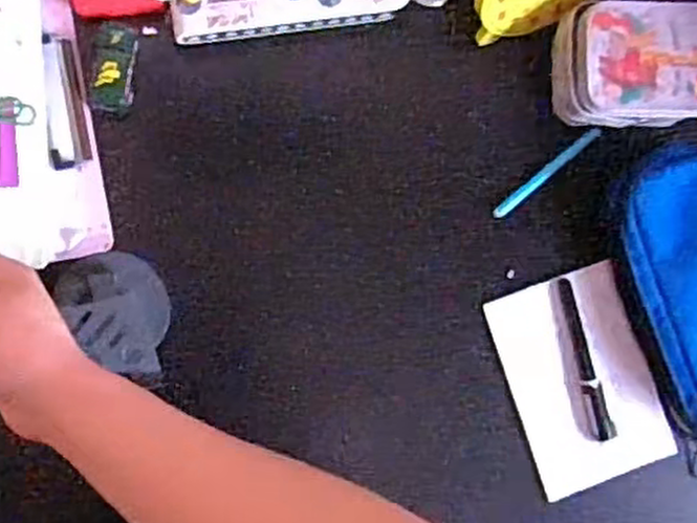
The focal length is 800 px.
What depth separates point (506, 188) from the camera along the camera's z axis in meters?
0.63

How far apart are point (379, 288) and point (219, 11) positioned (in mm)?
240

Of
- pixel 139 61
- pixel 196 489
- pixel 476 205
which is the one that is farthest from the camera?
pixel 476 205

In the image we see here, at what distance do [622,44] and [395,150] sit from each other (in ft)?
0.58

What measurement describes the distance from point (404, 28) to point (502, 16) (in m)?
0.08

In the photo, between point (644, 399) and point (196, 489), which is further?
point (644, 399)

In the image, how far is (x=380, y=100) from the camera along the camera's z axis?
0.63 metres

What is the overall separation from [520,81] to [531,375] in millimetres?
229

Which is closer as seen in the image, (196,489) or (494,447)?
(196,489)

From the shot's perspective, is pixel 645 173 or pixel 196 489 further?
pixel 645 173

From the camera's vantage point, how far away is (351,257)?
2.075 ft

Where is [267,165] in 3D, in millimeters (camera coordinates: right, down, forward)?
(-64, -75, 622)

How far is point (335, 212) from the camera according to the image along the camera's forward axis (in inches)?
24.95

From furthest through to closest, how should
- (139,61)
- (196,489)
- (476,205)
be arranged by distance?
(476,205) → (139,61) → (196,489)

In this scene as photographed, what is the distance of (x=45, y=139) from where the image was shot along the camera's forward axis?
21.62 inches

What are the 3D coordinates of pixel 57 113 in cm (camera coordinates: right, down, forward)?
(-20.6, -10.5, 55.0)

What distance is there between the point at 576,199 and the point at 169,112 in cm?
31.4

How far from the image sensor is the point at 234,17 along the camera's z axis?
0.56 metres

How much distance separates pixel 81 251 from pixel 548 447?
1.261 ft

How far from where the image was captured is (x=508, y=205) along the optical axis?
628 mm

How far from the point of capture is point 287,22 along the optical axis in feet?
1.87

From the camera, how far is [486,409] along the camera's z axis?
2.037ft

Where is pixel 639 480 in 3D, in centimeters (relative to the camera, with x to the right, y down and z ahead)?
(22.6, 17.2, 64.3)
